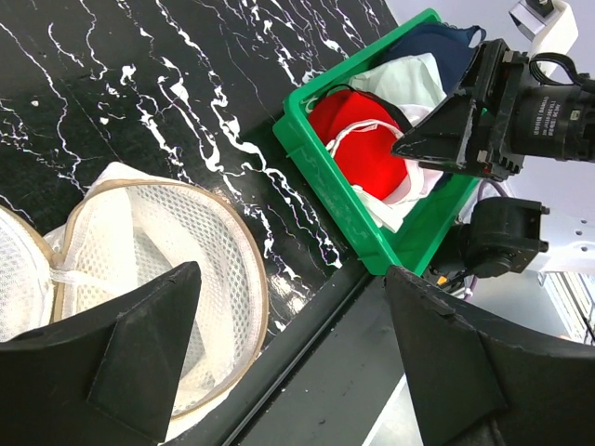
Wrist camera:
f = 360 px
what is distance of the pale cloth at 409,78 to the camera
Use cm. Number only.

46.9

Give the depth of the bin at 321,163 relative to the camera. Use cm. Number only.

37.3

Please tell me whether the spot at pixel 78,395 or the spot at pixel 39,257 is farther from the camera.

spot at pixel 39,257

